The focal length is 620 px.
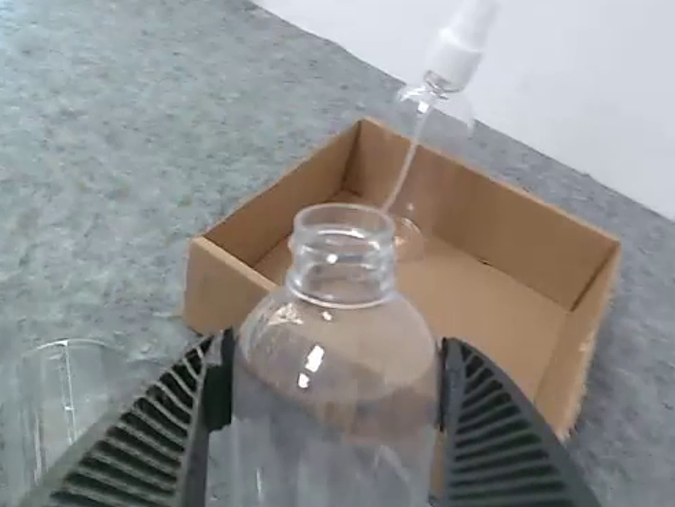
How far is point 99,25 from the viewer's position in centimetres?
47.2

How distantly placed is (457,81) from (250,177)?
0.484 feet

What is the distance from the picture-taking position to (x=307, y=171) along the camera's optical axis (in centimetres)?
32.2

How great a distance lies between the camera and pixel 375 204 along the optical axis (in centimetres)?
36.7

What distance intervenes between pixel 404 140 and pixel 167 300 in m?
0.143

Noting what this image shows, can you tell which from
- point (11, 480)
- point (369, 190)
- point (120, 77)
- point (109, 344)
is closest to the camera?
point (11, 480)

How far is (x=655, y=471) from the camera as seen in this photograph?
0.932ft

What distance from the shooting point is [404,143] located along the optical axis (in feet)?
1.049

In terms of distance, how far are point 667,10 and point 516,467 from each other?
39.2 cm

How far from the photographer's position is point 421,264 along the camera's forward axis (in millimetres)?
345

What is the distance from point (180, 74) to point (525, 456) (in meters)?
0.412

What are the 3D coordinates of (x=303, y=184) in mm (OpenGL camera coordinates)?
(-18, 37, -327)

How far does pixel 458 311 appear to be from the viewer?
1.067 ft

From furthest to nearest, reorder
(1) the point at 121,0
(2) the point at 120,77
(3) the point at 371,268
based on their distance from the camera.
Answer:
(1) the point at 121,0
(2) the point at 120,77
(3) the point at 371,268

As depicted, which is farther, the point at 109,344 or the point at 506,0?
the point at 506,0

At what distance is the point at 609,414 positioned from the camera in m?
0.301

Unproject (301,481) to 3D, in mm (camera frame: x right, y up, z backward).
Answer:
(-7, -45, -124)

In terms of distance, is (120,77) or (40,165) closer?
(40,165)

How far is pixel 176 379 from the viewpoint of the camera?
0.364 ft

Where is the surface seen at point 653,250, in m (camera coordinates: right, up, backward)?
(0.199, 0.002, -0.396)

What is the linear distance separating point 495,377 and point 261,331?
4.5 centimetres

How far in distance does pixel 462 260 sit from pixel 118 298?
0.186m

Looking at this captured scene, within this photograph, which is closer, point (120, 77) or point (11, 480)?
point (11, 480)
